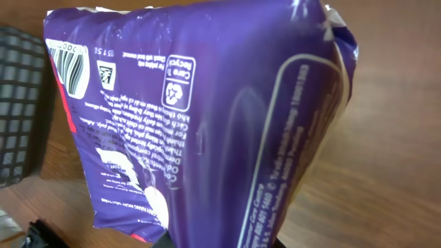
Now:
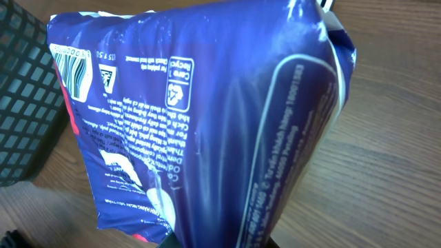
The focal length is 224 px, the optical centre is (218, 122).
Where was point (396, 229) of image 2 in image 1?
[392, 162]
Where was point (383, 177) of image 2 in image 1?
[374, 106]
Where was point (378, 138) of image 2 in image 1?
[366, 60]
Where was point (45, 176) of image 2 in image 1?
[47, 168]
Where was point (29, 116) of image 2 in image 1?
[5, 115]
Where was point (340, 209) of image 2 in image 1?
[328, 150]
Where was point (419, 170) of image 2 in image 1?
[417, 89]
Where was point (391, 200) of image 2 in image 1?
[385, 130]
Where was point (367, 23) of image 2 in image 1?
out of view
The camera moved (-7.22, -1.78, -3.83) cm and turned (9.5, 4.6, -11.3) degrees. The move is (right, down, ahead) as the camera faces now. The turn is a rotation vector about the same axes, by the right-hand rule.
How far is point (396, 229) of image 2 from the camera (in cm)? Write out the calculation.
Same point in image 1: (392, 162)
Lens distortion: small
Corrected for the turn = (392, 162) rotated by (-9.5, -4.6, 11.3) degrees = (359, 231)
Disparity in x = 359 - 396 = -37 px
Pixels from centre = 359 - 218 = 141 px
Depth = (focal length × move right - pixels from centre × move ahead) / disparity = (224 × (-7.22) - 141 × (-3.83)) / (-37) = (-1617.28 - (-540.03)) / (-37) = -1077.25 / (-37) = 29.1 cm
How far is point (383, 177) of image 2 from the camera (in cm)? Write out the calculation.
Same point in image 1: (374, 106)
Lens distortion: small
Corrected for the turn = (374, 106) rotated by (-9.5, -4.6, 11.3) degrees = (347, 171)
Disparity in x = 347 - 383 = -36 px
Pixels from centre = 347 - 218 = 129 px
Depth = (focal length × move right - pixels from centre × move ahead) / disparity = (224 × (-7.22) - 129 × (-3.83)) / (-36) = (-1617.28 - (-494.07)) / (-36) = -1123.21 / (-36) = 31.2 cm
